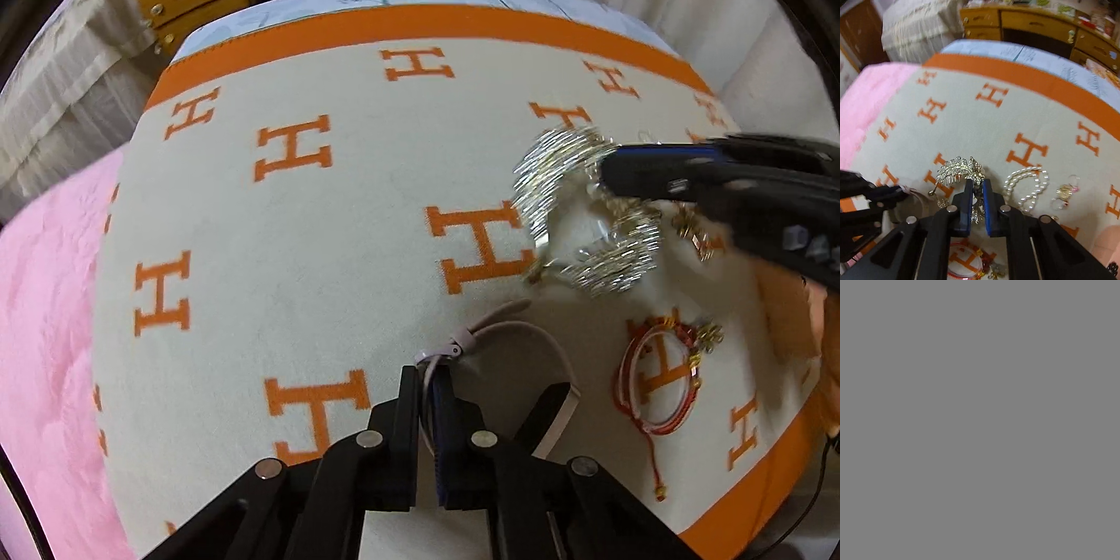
Tell me the distance from the viewpoint to the silver rhinestone hair comb at (x=959, y=169). Give it in millimetres. -> 125 mm
Q: distance between the point at (x=1064, y=226) and the silver rhinestone hair comb at (x=959, y=169) in millimetres? -> 145 mm
nearer the camera? the point at (x=911, y=138) or the point at (x=914, y=202) -> The point at (x=914, y=202)
Less than 400 mm from the camera: is that where the point at (x=965, y=35) is? Yes or no? -> No
How far away from the viewer does the point at (x=1064, y=226) sit in millimetres? -> 110 mm
Need the farther of the point at (x=934, y=175) and the point at (x=1060, y=210) from the camera. -> The point at (x=934, y=175)
Say how far the point at (x=914, y=202) is from the point at (x=911, y=138). Give it in millimetres. -> 104 mm
What distance separates the point at (x=965, y=35) from the point at (x=934, y=175) in millimetres? -> 1167 mm
